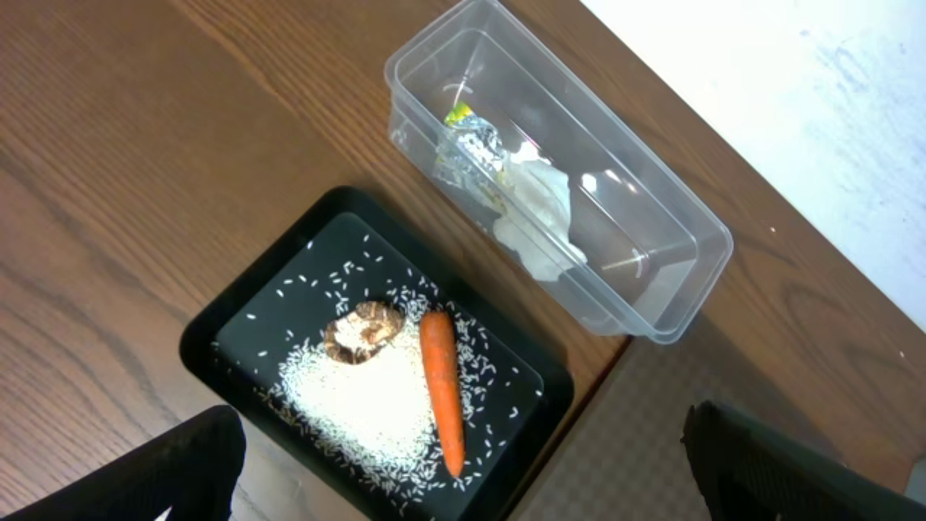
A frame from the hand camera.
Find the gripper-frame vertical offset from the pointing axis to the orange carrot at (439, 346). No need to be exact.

Down: 0.16 m.

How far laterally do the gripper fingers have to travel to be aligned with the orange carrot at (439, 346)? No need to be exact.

Left: 0.02 m.

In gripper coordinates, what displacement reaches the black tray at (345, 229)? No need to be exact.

Left: 0.11 m, down: 0.09 m and forward: 0.31 m.

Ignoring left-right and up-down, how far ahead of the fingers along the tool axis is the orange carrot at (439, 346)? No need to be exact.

0.25 m.

